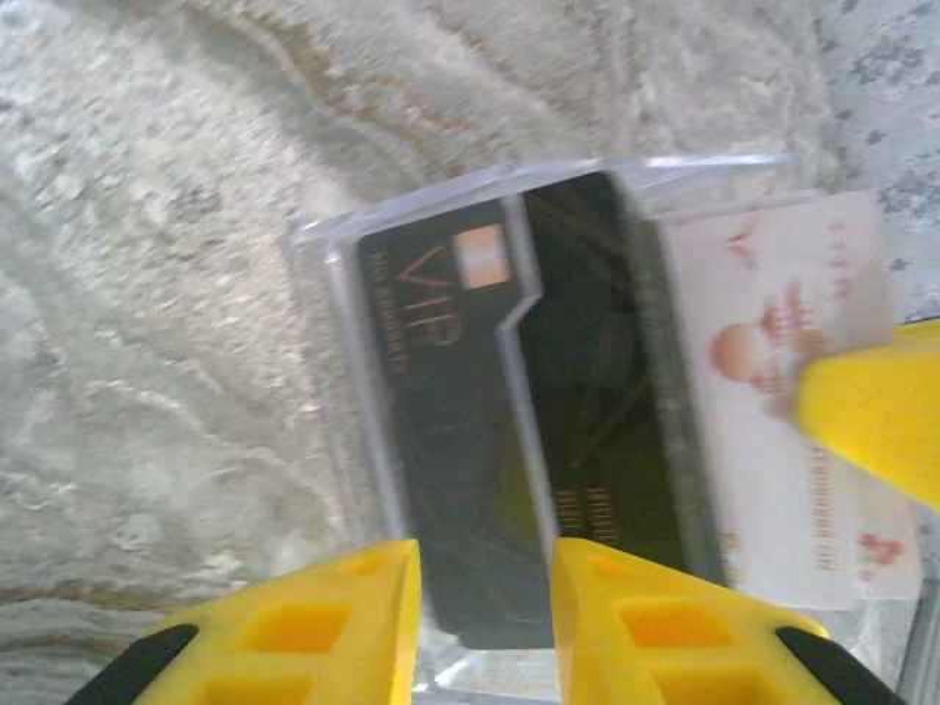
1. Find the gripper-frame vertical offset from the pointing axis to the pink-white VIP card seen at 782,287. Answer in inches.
Up 1.3 in
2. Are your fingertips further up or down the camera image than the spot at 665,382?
Down
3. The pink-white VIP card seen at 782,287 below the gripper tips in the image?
No
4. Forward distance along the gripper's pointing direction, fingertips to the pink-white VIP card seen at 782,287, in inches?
Approximately 1.7 in
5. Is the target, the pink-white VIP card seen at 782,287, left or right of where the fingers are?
Right
